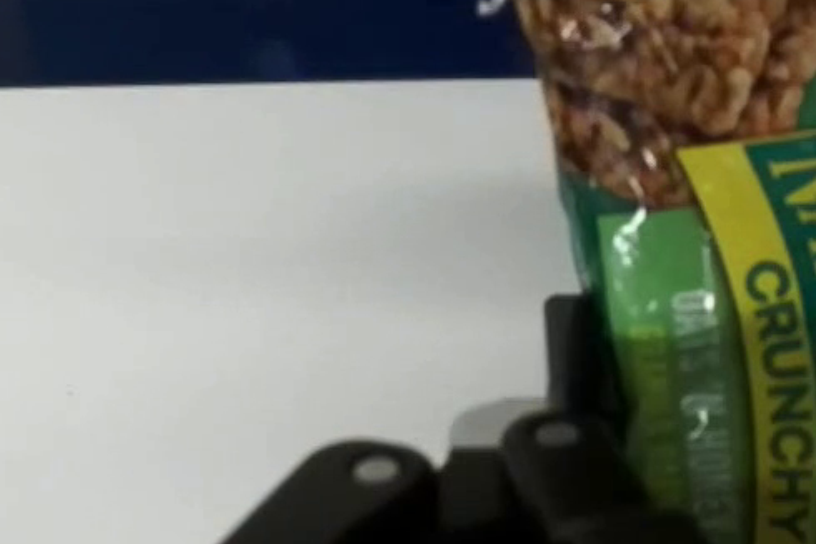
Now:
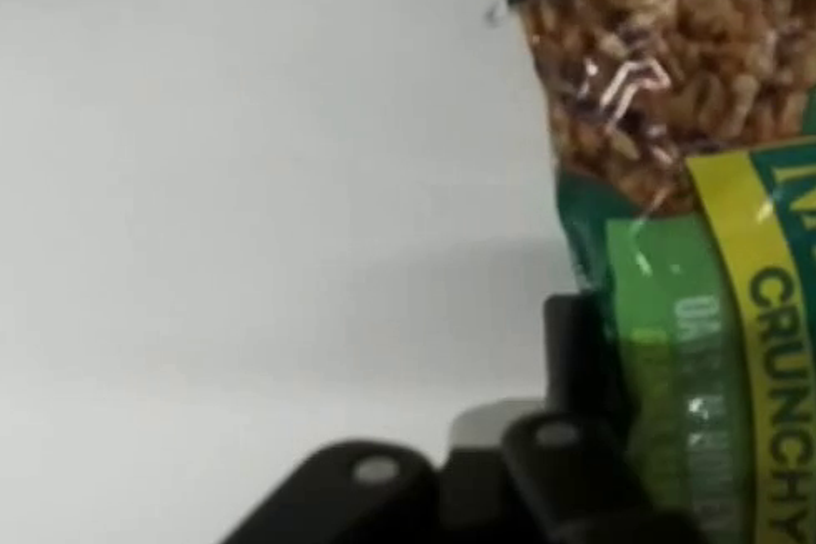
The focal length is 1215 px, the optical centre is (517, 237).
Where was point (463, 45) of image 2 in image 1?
[532, 243]
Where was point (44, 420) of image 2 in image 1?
[181, 473]
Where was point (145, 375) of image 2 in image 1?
[266, 444]
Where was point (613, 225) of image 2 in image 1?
moved
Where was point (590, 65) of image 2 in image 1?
moved
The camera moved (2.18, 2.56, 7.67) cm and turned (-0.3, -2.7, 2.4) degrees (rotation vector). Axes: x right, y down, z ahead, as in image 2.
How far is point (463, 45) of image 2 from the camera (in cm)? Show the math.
Match in image 1: (532, 243)
Lens distortion: small
Corrected for the turn = (532, 243) rotated by (0.3, 2.7, -2.4) degrees = (589, 235)
Shift in y = 235 − 45 = 190 px
Pixels from centre = 235 − 237 = -2 px
Depth = (focal length × move down − pixels from centre × move ahead) ÷ shift = (1215 × 2.56 − (-2) × 7.67) ÷ 190 = (3110.4 − (-15.34)) ÷ 190 = 3125.74 ÷ 190 = 16.5 cm
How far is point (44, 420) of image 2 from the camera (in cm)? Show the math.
Match in image 1: (181, 473)
Lens distortion: small
Corrected for the turn = (181, 473) rotated by (0.3, 2.7, -2.4) degrees = (252, 476)
Shift in x = 252 − 44 = 208 px
Pixels from centre = 252 − 517 = -265 px
Depth = (focal length × move right − pixels from centre × move ahead) ÷ shift = (1215 × 2.18 − (-265) × 7.67) ÷ 208 = (2648.7 − (-2032.55)) ÷ 208 = 4681.25 ÷ 208 = 22.5 cm
